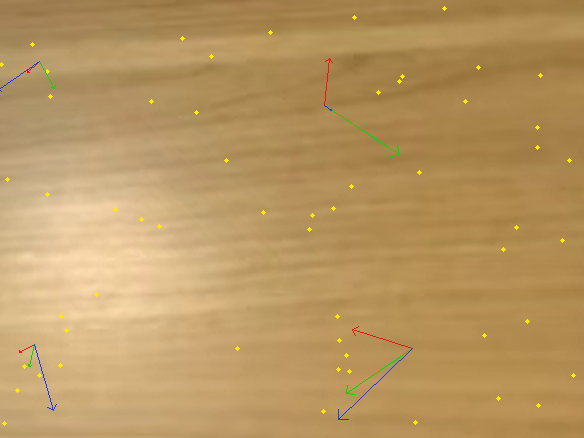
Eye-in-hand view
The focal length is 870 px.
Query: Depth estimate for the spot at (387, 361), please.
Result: Somewhere near 27.6 centimeters.
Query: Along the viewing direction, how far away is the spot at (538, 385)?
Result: About 26.3 centimeters from the camera.
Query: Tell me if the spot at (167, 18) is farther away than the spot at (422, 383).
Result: yes
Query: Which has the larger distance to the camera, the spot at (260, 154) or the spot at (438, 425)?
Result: The more distant is the spot at (260, 154).
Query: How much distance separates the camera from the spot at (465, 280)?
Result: I'd say 27.9 centimeters.
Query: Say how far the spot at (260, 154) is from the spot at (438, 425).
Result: About 11.3 centimeters, straight-line.
